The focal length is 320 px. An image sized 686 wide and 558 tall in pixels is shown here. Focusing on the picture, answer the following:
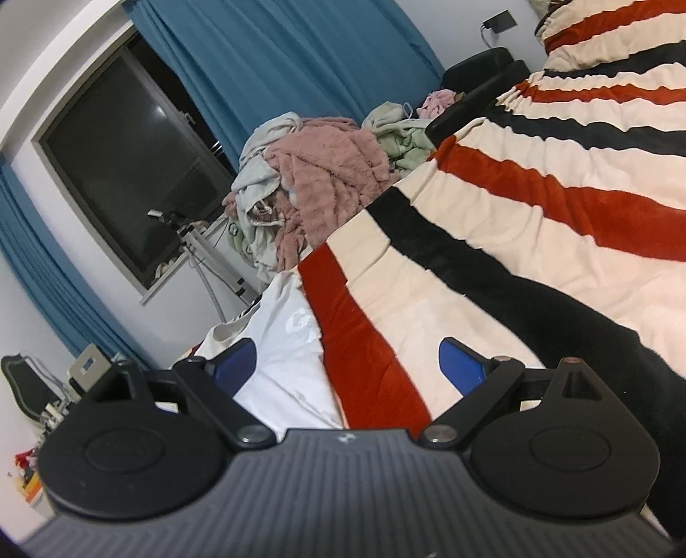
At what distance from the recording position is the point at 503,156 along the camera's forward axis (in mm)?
542

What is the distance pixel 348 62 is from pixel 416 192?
1378 millimetres

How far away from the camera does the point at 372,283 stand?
52.1cm

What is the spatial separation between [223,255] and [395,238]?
132.1 centimetres

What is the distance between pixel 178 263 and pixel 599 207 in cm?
193.9

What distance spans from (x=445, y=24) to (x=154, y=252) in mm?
2203

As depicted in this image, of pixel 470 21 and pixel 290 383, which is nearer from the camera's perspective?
pixel 290 383

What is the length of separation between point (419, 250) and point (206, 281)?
134.9cm

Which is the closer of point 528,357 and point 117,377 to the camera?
point 117,377

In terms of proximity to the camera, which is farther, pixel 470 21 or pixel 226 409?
pixel 470 21

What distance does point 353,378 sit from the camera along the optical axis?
370 millimetres

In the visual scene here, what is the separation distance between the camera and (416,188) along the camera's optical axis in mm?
652

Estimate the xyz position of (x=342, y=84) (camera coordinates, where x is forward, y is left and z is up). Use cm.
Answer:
(158.7, 3.4, 101.2)

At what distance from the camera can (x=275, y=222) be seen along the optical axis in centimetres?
128.0

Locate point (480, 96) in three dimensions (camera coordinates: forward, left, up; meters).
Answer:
(1.092, -0.539, 0.688)

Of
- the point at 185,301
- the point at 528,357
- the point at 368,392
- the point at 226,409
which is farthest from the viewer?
the point at 185,301

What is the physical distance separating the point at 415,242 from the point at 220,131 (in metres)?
1.415

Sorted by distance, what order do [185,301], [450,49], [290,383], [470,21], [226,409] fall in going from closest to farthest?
1. [226,409]
2. [290,383]
3. [470,21]
4. [450,49]
5. [185,301]

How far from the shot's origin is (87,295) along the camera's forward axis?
1526mm

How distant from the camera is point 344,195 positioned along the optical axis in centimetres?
118.8

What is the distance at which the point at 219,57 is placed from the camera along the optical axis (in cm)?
138.0

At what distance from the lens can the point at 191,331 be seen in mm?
1822

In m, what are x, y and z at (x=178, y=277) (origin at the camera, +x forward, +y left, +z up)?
(1.739, 1.033, -0.071)
